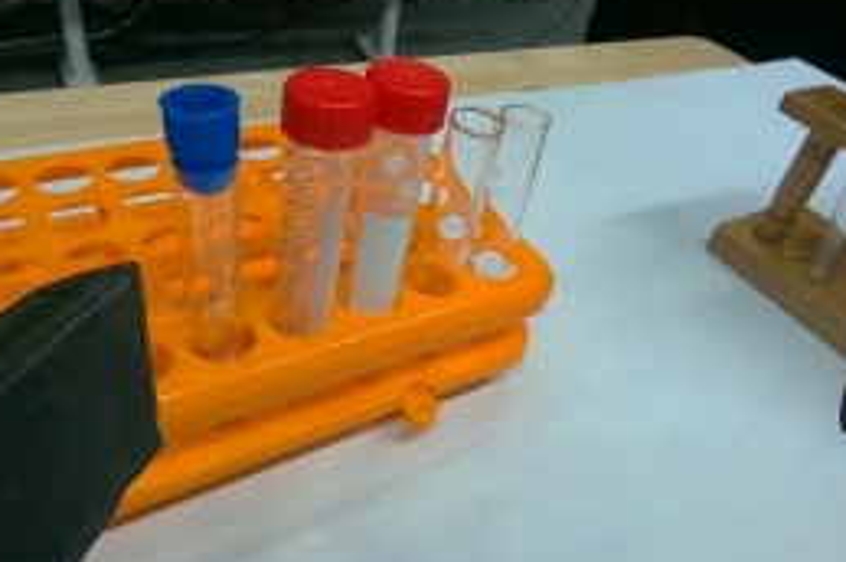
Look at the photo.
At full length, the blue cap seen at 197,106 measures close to 2.2cm.
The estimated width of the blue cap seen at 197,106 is 1.4cm.
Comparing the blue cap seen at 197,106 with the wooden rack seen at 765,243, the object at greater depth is the wooden rack.
